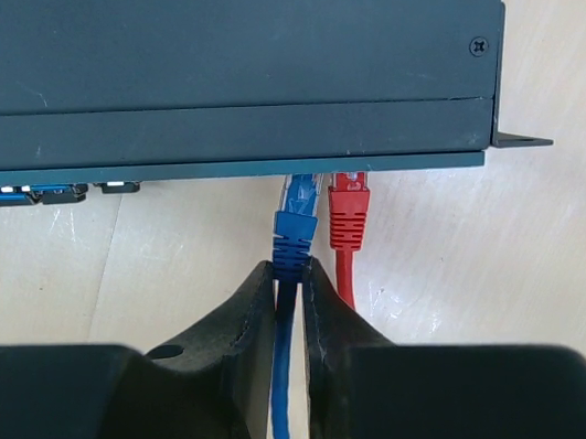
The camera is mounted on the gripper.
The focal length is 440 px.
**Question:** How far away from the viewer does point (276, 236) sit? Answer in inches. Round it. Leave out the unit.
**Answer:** 6

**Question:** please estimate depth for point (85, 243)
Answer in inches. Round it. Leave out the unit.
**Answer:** 7

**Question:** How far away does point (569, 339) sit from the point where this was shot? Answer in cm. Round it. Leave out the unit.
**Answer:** 21

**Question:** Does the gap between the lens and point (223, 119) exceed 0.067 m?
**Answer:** yes

